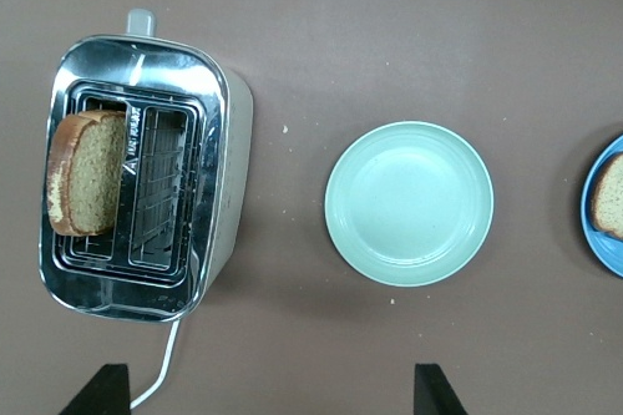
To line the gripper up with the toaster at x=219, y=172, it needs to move 63 mm to the left.
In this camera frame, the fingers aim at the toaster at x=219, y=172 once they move up.
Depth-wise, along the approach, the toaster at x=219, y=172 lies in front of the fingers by 256 mm.
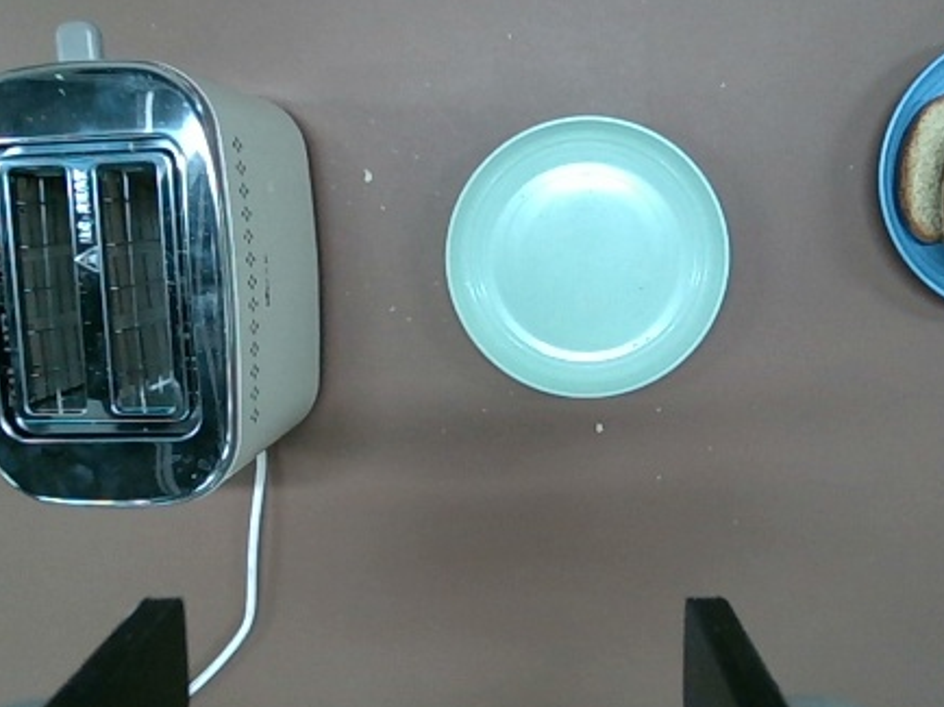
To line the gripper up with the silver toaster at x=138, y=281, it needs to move 195 mm to the left.
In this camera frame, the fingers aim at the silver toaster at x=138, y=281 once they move up.
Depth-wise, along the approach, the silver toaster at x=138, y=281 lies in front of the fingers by 325 mm.
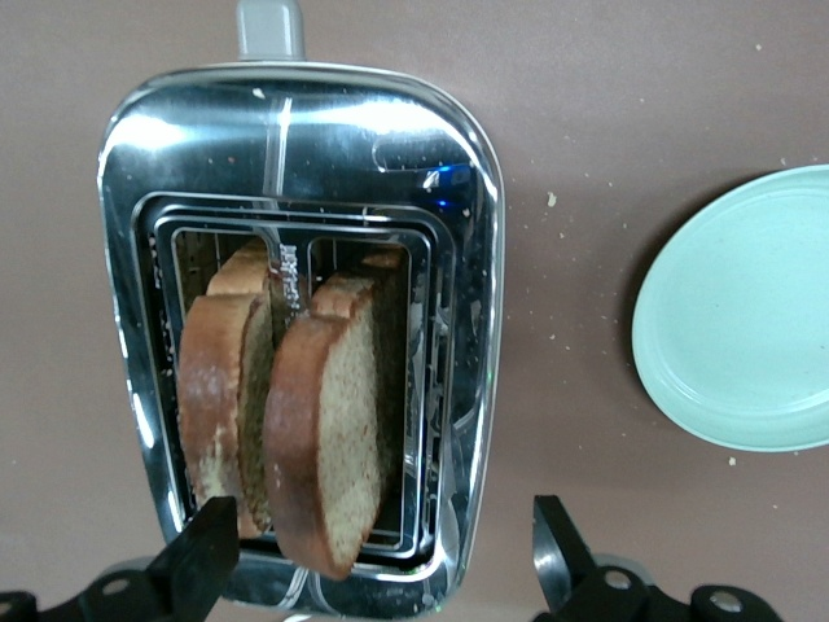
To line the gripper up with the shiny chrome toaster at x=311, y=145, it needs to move 25 mm to the left.
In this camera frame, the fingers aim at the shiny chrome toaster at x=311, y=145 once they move up.
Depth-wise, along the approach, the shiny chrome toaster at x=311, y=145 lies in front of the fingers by 11 mm.
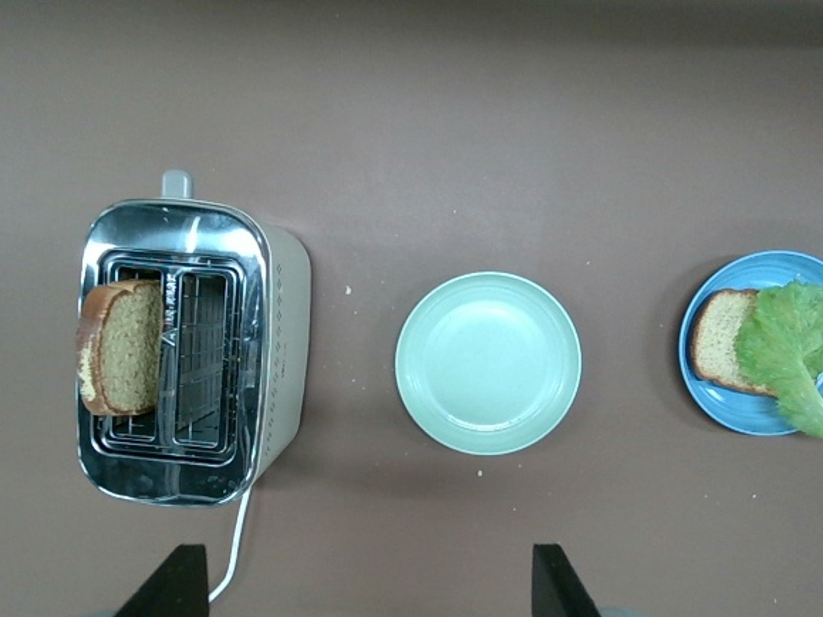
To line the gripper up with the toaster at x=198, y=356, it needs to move 166 mm to the left.
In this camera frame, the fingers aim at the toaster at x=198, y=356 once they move up.
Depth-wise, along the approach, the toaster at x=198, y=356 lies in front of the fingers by 300 mm.
